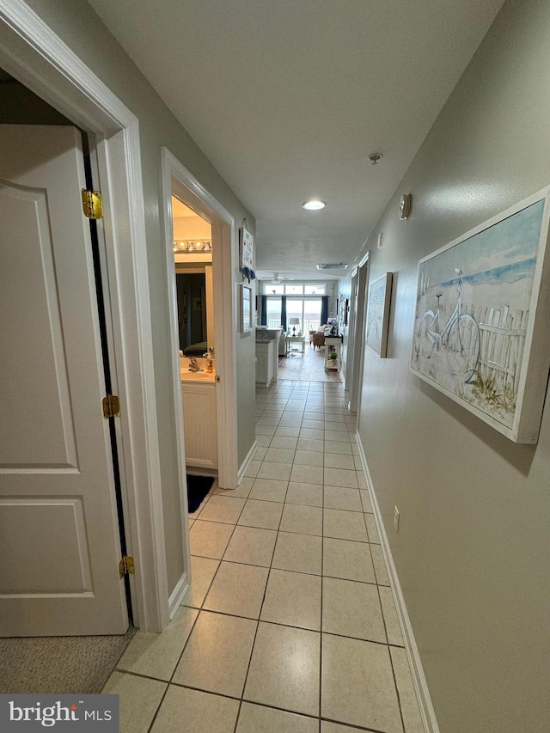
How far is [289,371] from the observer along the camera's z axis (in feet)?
24.1

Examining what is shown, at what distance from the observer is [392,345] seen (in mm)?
2006

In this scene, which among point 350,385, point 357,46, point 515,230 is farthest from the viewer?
point 350,385

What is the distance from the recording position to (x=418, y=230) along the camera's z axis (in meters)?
1.54

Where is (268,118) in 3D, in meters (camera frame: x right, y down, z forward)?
(-0.03, -1.13, 1.34)

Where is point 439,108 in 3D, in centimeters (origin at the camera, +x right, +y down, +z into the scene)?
(71, -111, 126)

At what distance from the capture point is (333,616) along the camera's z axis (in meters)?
1.48

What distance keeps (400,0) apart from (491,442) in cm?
125

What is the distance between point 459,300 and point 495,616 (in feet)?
2.92

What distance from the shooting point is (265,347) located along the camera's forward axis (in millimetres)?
5465

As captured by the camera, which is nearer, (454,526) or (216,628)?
(454,526)

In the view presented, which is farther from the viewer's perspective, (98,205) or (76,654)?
(76,654)

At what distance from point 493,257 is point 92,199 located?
1300mm

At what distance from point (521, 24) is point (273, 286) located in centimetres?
1152

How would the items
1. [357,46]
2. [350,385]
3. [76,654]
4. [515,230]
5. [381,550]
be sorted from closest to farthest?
[515,230] → [357,46] → [76,654] → [381,550] → [350,385]

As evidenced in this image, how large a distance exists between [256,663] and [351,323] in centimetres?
467

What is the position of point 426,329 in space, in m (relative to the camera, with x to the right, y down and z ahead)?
(0.65, -0.16, 1.26)

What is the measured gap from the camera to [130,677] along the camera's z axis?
3.98ft

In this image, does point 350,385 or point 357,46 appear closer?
point 357,46

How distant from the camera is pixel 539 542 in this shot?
62cm

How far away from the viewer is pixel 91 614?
1354mm

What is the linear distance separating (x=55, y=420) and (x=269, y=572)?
4.68 ft

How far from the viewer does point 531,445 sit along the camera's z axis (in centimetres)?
66
